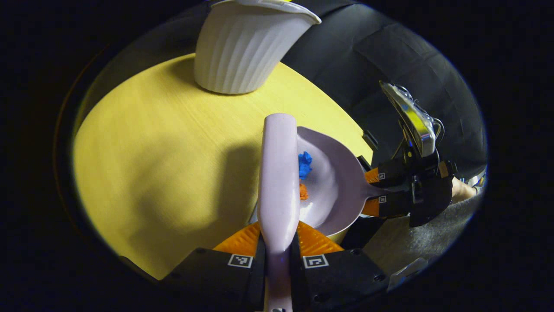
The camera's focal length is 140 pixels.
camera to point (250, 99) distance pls 10.1 inches
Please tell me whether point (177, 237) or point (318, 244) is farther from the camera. point (177, 237)
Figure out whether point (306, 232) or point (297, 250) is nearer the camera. point (297, 250)
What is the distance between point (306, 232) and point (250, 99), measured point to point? 10.8 inches
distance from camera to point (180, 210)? 5.7 inches
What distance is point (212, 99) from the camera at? 8.9 inches
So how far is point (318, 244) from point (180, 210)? 6.9 inches
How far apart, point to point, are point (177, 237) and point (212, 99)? 10.9 inches
